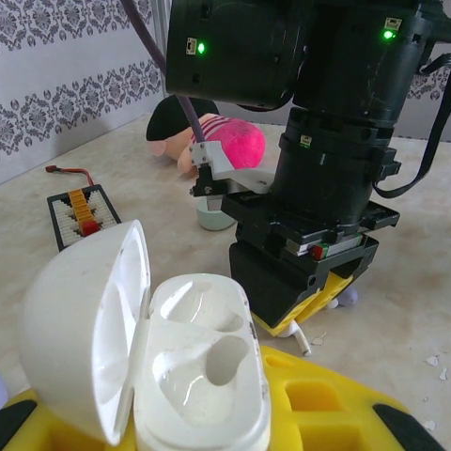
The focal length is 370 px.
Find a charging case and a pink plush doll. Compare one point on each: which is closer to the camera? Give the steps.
Charging case: pixel (188, 366), depth: about 6.3 cm
Pink plush doll: pixel (242, 146), depth: about 45.7 cm
Depths: 6.3 < 45.7
Closer: charging case
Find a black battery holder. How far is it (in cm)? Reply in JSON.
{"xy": [81, 214], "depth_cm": 39.2}
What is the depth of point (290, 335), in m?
0.267
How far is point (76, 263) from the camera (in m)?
0.061
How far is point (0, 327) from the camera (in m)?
0.300
